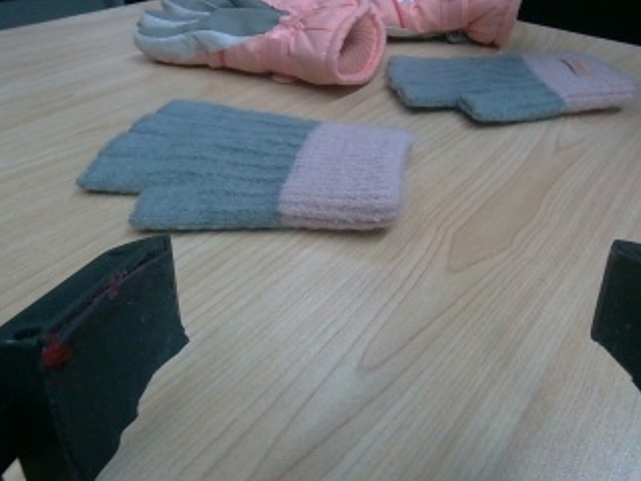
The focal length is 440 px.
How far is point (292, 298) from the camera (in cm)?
16.3
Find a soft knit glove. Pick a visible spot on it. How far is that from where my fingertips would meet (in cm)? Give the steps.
Where the fingertips would meet: at (382, 268), depth ≈ 11.4 cm
Soft knit glove: at (308, 39), depth ≈ 28.5 cm
Ahead = object depth - fingertip depth = 28.5 - 11.4 = 17.1 cm
Right of the fingertips ≈ -3.4 cm
Down from the fingertips ≈ -13.9 cm
Distance = √(ahead² + right² + down²) = √(17.1² + (-3.4)² + (-13.9)²) = 22.3 cm
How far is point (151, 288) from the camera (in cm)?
8.5
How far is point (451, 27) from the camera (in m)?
0.377
